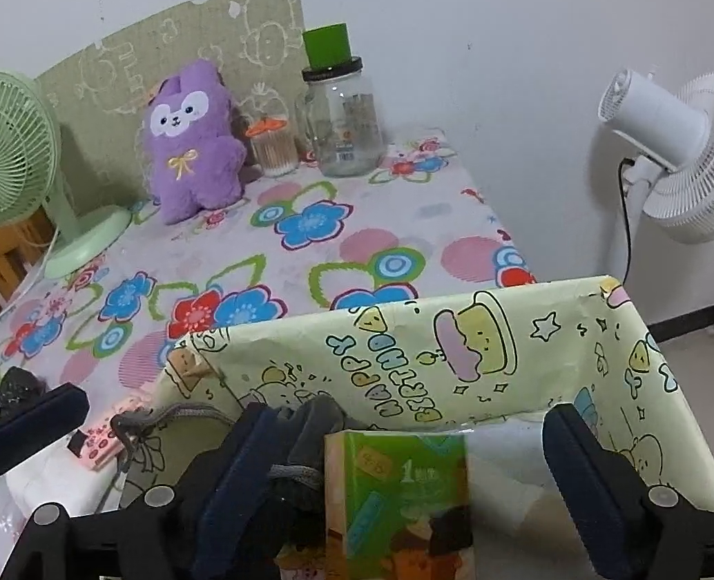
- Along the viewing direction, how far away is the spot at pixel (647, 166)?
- 491 millimetres
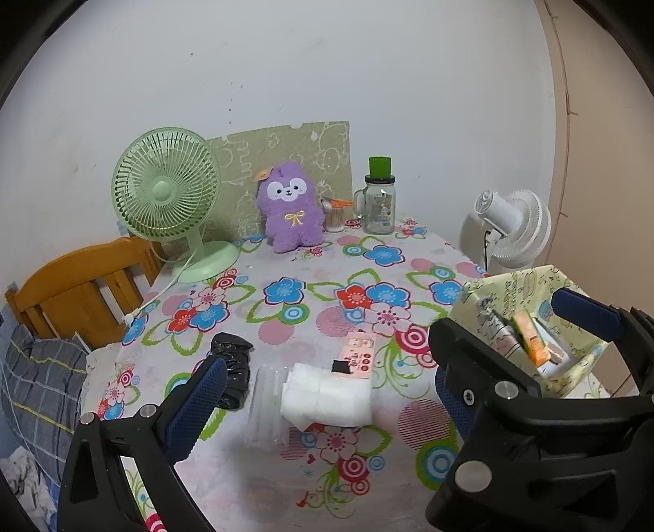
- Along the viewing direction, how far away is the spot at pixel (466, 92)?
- 545 millimetres
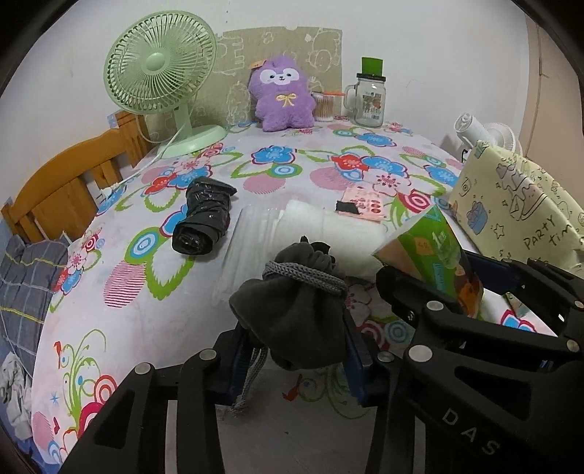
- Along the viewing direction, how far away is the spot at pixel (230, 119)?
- 514 millimetres
